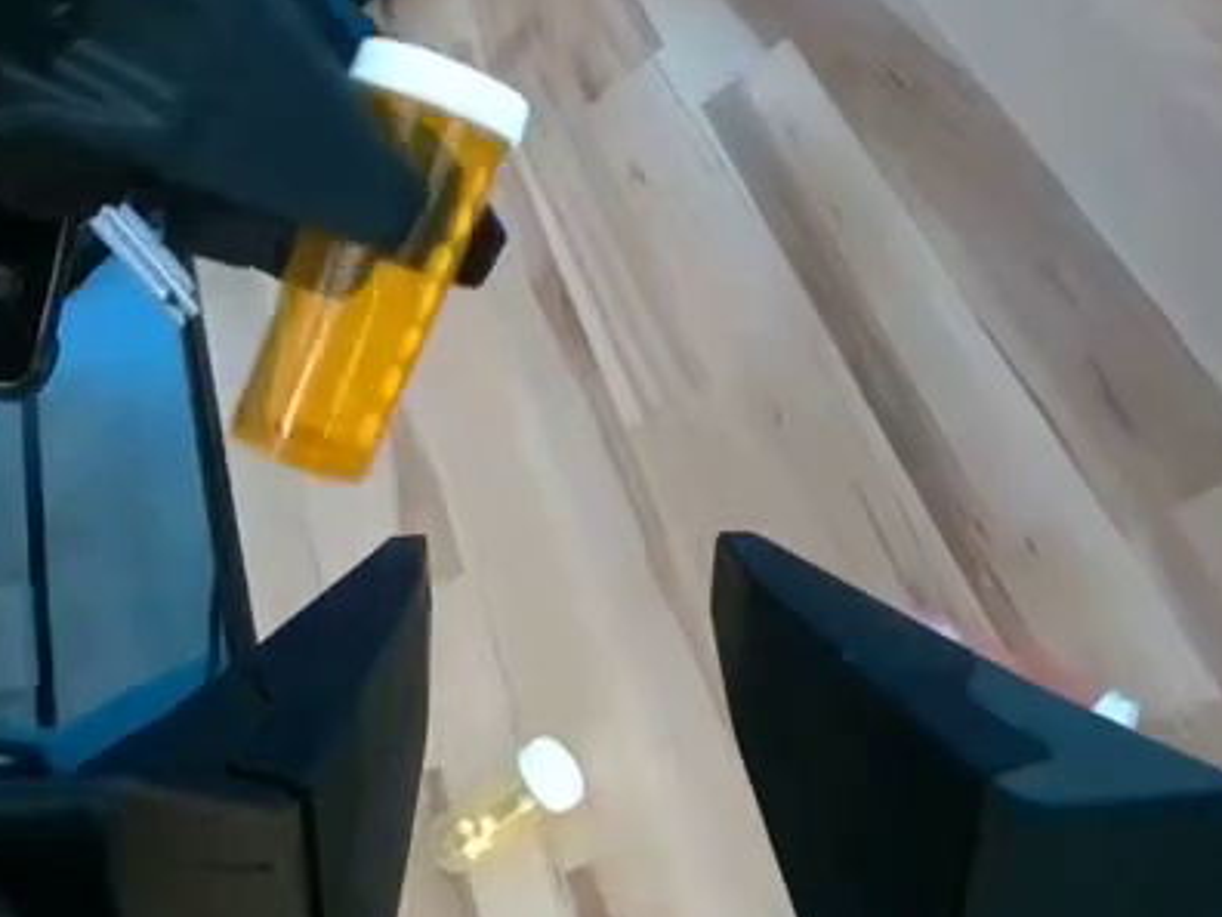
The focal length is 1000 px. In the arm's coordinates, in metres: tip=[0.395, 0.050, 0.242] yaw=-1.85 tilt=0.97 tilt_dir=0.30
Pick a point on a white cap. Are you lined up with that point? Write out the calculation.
White cap: at (550, 773)
Spot straight below the gripper: (1067, 730)
Offset right in the image ≈ -0.169 m
Offset up in the image ≈ -0.007 m
Image right, in the arm's axes = (cos(yaw), sin(yaw)) = (cos(-1.85), sin(-1.85)) = (-0.276, -0.961)
Image up, in the arm's axes = (-sin(yaw), cos(yaw)) = (0.961, -0.276)
Move = offset right × image right + offset up × image up = -0.169 × (-0.276, -0.961) + (-0.007) × (0.961, -0.276) = (0.040, 0.164) m
Goal = tip + move = (0.395, 0.050) + (0.040, 0.164) = (0.435, 0.214) m
Length of the move = √(0.040² + 0.164²) = 0.169 m
Lined up (within 0.02 m)? 0.169 ≥ 0.02, so no
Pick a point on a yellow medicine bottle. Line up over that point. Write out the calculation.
Yellow medicine bottle: at (353, 368)
Spot straight below the gripper: (1067, 730)
Offset right in the image ≈ -0.052 m
Offset up in the image ≈ 0.044 m
Image right, in the arm's axes = (cos(yaw), sin(yaw)) = (cos(-1.85), sin(-1.85)) = (-0.276, -0.961)
Image up, in the arm's axes = (-sin(yaw), cos(yaw)) = (0.961, -0.276)
Move = offset right × image right + offset up × image up = -0.052 × (-0.276, -0.961) + 0.044 × (0.961, -0.276) = (0.057, 0.038) m
Goal = tip + move = (0.395, 0.050) + (0.057, 0.038) = (0.452, 0.088) m
Length of the move = √(0.057² + 0.038²) = 0.069 m
Already lined up (within 0.02 m)? 0.069 ≥ 0.02, so no
